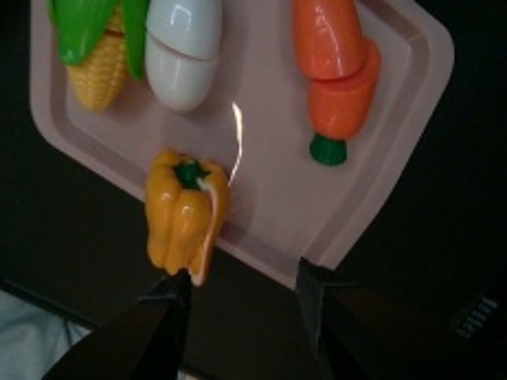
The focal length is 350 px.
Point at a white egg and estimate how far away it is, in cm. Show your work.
Pixel: (183, 23)
Opposite edges: (149, 33), (221, 37)
Apparent size = √((221 - 149)² + (37 - 33)²) = 72 px
True size ≈ 3.6 cm
Distance = focal length × true size / apparent size = 350 × 3.6 / 72 = 17.5 cm
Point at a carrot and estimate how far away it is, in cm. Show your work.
Pixel: (328, 40)
Opposite edges: (293, 19), (356, 19)
Apparent size = 356 - 293 = 63 px
True size ≈ 3.1 cm
Distance = focal length × true size / apparent size = 350 × 3.1 / 63 = 17.2 cm
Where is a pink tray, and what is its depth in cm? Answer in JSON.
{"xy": [253, 124], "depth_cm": 21.1}
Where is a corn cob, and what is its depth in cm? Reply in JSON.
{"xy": [95, 82], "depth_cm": 18.1}
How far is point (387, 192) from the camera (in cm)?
21.5
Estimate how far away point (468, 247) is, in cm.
23.4
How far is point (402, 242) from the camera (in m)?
0.238
